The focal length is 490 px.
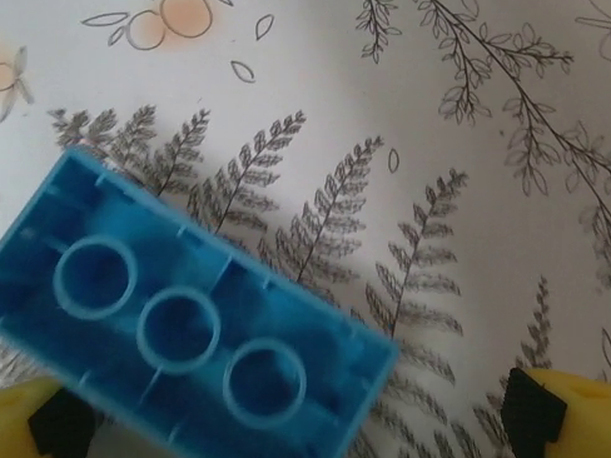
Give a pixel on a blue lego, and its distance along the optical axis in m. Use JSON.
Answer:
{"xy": [182, 334], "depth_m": 0.081}

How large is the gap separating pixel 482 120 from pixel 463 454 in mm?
71

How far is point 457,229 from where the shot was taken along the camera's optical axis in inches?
4.17

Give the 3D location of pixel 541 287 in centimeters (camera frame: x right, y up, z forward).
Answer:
(5.0, -1.2, 10.5)

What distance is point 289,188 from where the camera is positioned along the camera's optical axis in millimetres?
105

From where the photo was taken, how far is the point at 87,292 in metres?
0.08

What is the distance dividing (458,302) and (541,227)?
25mm

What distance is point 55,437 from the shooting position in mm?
81

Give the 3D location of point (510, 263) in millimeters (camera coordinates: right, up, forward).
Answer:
(44, -7, 106)

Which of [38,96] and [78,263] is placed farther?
[38,96]

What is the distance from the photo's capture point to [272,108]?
0.11 metres

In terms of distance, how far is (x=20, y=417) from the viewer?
72 millimetres

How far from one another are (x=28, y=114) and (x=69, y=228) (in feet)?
0.12

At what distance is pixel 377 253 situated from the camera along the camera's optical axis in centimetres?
10.4

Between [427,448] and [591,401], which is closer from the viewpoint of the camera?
[591,401]

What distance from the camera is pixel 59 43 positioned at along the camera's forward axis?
0.349 feet

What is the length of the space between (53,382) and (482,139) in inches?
3.90
